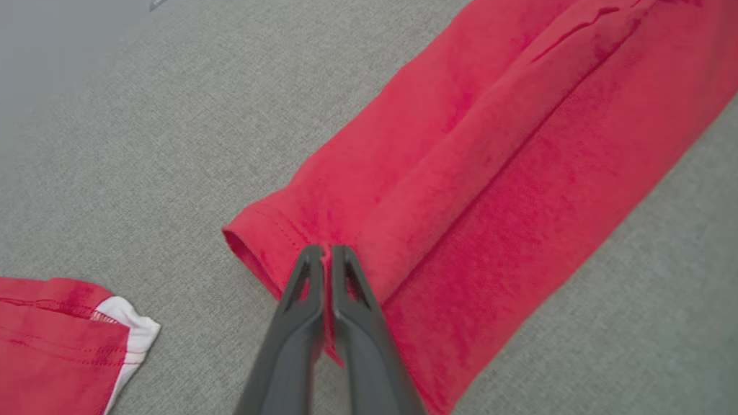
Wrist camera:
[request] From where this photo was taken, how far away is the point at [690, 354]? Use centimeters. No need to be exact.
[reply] The point at [690, 354] sits about 14 cm away.
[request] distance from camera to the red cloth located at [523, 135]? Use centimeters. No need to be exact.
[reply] The depth is 17 cm.
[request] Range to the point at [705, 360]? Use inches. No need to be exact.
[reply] That's 5 in.
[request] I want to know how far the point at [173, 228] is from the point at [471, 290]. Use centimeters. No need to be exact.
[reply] Around 15 cm, point to point.
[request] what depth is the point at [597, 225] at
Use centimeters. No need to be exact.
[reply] Roughly 16 cm.
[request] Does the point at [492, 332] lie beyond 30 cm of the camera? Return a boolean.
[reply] false
